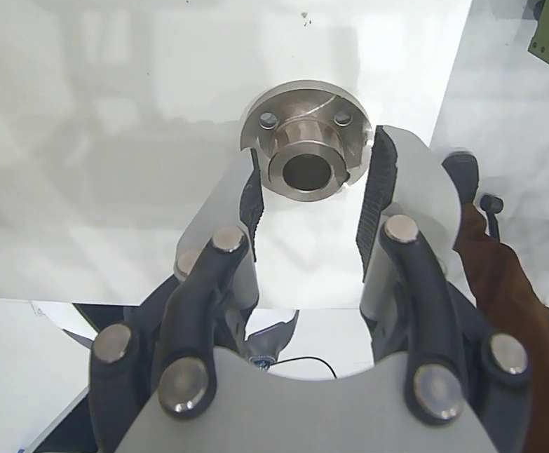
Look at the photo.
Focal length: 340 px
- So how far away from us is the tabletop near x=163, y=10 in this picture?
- 10.8cm
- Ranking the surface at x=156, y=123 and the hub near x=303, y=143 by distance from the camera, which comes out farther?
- the surface at x=156, y=123
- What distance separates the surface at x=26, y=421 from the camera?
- 224.8cm
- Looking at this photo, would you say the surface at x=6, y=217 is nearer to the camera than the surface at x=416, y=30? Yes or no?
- no
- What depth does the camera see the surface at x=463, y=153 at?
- 82.6cm
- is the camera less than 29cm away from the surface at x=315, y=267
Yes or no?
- yes
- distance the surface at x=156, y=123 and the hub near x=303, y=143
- 6.6cm
